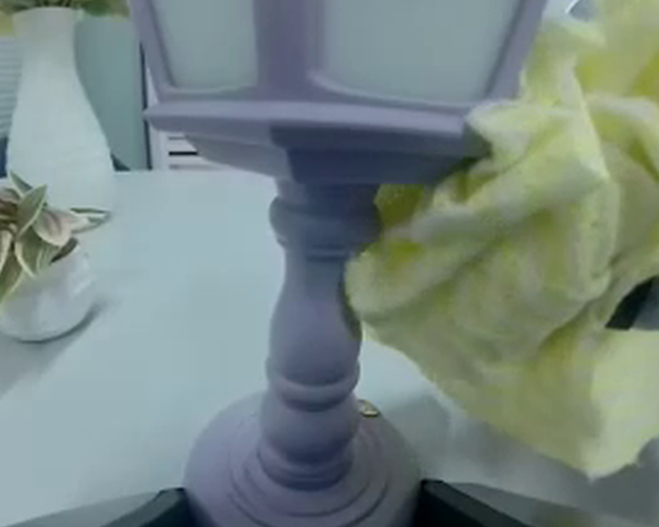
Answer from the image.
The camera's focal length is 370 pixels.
<question>Work out how far the point at (177, 187) is from the camera's viewpoint.
[a] 2113 millimetres
[b] 226 millimetres
[c] 1004 millimetres
[d] 477 millimetres</question>
<answer>[d]</answer>
<question>If I'm looking through this camera, how far away is the point at (221, 332)?
[a] 101 millimetres
[b] 346 millimetres
[c] 187 millimetres
[d] 55 millimetres</question>
<answer>[c]</answer>
<question>whether the point at (101, 192) is farther from the viewer than the point at (167, 253)
[a] Yes
[b] No</question>
<answer>[a]</answer>
<question>How far is the point at (177, 251) from where the picture was taken?
[a] 144 millimetres
[b] 279 millimetres
[c] 38 millimetres
[d] 74 millimetres</question>
<answer>[b]</answer>
<question>the depth at the point at (287, 447)?
[a] 30 millimetres
[b] 69 millimetres
[c] 45 millimetres
[d] 104 millimetres</question>
<answer>[b]</answer>
